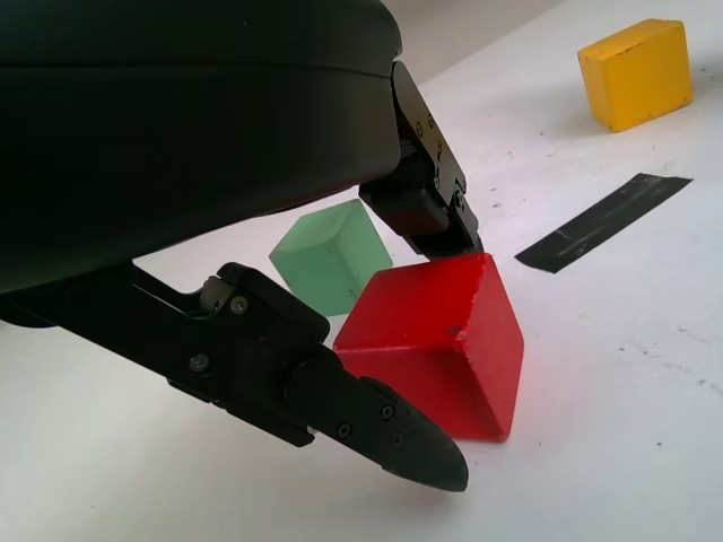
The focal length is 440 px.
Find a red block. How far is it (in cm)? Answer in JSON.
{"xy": [450, 315], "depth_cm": 12.7}
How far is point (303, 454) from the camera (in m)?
0.18
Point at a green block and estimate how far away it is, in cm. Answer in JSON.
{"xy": [332, 251], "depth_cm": 23.0}
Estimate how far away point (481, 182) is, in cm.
30.4
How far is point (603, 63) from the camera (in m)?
0.25
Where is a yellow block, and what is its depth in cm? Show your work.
Location: (636, 70)
Endpoints: (622, 30), (657, 116)
Apparent size = √((657 − 622)² + (116 − 30)²) = 93 px
True size ≈ 5.7 cm
Depth = focal length × true size ÷ apparent size = 440 × 5.7 ÷ 93 = 27.0 cm
